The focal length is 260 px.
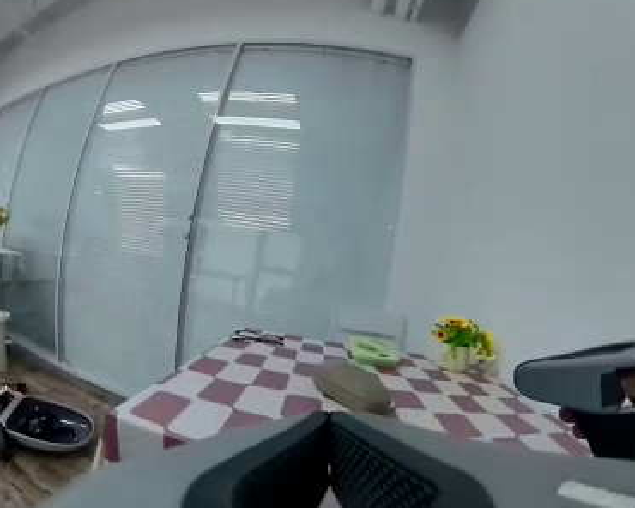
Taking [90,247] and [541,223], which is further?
[90,247]

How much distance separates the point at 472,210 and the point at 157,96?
1.989m

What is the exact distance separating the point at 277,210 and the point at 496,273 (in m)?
1.043

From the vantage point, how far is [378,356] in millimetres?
640

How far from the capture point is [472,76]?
3.708ft

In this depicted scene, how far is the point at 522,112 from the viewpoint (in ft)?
2.333

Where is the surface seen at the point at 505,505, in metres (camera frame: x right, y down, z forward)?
(0.042, 0.054, 0.033)

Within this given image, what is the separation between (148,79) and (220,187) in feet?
3.634

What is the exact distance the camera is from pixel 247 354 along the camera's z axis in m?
0.581

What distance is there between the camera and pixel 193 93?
4.808 ft

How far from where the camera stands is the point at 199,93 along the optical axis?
1.461 m

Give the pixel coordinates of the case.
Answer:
(354, 385)

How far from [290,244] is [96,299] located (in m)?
1.334

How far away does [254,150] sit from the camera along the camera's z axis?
4.580ft

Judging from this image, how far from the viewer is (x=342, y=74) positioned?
1408 mm

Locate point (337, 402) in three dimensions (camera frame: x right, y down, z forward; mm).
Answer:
(33, 258, 403)

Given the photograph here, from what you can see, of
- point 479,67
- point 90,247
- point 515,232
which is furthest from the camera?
point 90,247

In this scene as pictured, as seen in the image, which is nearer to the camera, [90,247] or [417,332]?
[417,332]
